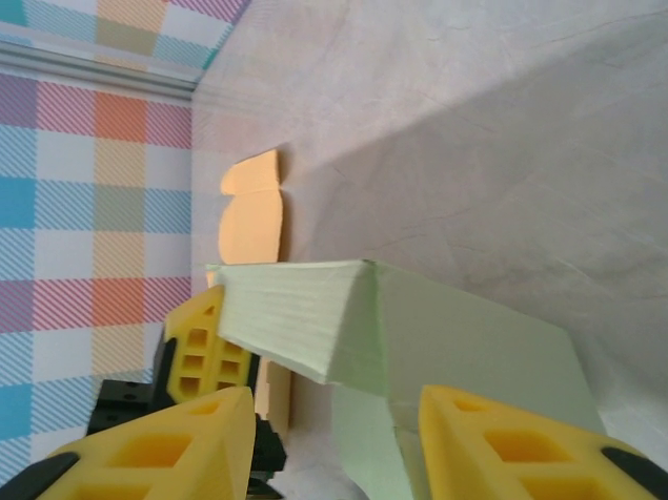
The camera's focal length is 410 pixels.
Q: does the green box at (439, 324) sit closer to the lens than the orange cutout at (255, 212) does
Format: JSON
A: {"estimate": true}
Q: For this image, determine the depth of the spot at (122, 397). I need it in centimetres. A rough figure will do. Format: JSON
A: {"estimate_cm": 23}
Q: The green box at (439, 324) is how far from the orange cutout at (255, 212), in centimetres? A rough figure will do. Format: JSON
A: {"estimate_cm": 38}
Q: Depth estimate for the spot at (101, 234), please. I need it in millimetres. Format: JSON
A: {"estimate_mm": 750}
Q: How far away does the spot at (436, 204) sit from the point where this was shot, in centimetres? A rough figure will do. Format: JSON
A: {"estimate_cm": 24}
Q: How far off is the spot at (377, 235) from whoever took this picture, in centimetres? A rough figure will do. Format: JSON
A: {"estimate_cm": 29}
